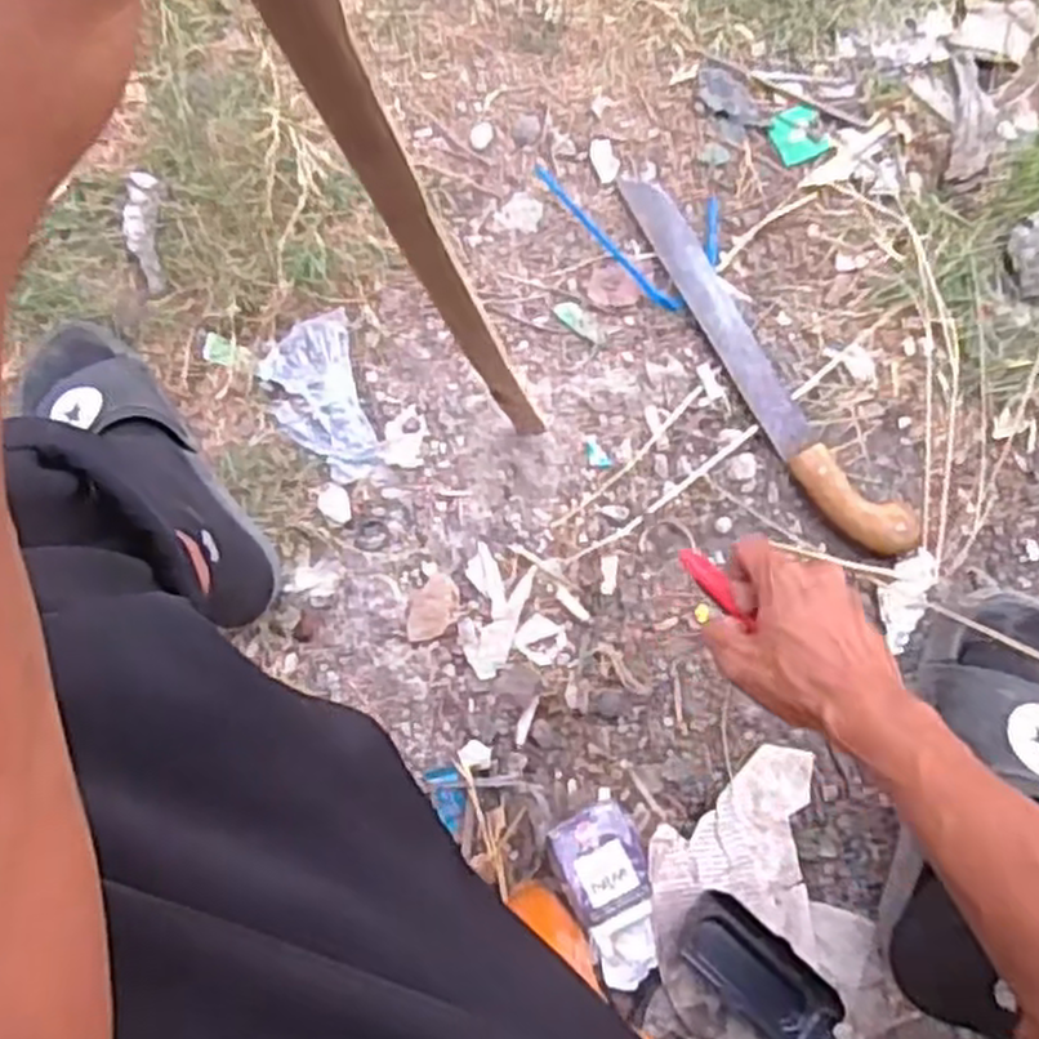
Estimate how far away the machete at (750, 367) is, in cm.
69.1
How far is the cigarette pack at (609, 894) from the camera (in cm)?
65.9
